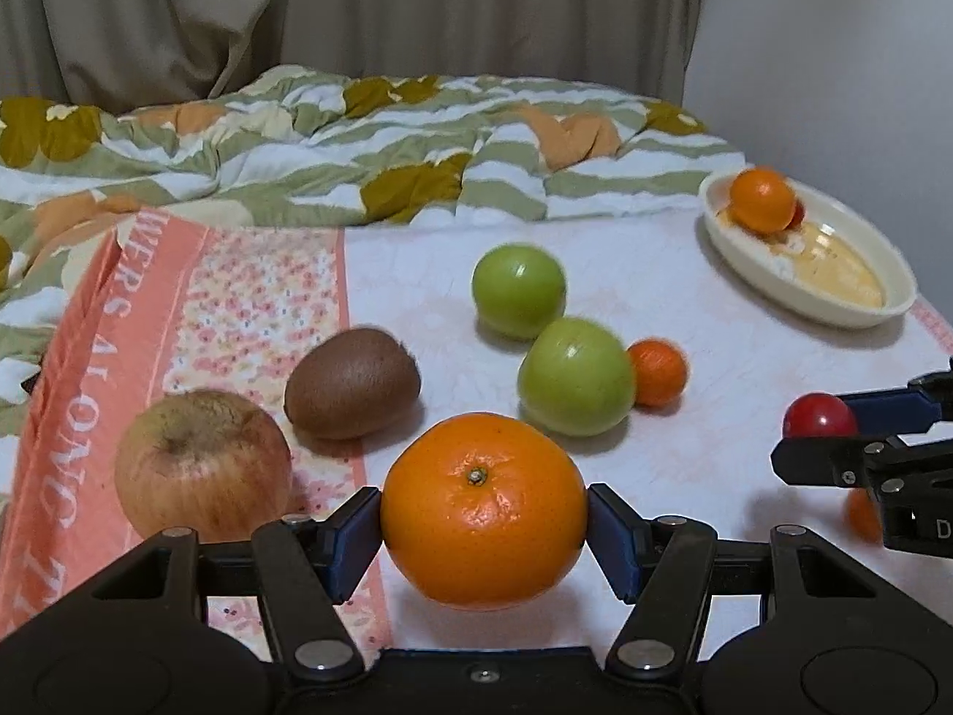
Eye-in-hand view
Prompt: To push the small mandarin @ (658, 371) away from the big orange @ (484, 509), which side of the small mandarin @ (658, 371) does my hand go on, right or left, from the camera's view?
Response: left

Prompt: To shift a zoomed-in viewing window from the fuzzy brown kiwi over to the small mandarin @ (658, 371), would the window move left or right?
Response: right

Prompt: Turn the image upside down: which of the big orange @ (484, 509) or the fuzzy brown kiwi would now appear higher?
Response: the big orange

